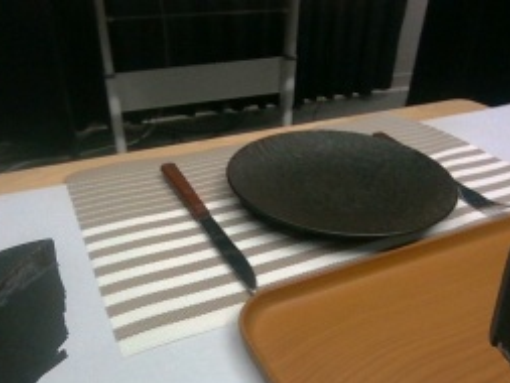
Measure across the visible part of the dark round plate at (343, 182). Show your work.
True size ≈ 20.4 cm
Edge pixels: (226, 175), (459, 194)
Size in pixels = sqrt((459 - 226)^2 + (194 - 175)^2) = 234 px
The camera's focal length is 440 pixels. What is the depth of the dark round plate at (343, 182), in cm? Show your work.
Distance from the camera = focal length * true size / size in pixels = 440 * 20.4 / 234 = 38.4 cm
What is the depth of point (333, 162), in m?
0.45
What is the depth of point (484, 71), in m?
1.27
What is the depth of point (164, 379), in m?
0.25
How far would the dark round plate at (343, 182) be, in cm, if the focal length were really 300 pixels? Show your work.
Distance from the camera = focal length * true size / size in pixels = 300 * 20.4 / 234 = 26.2 cm
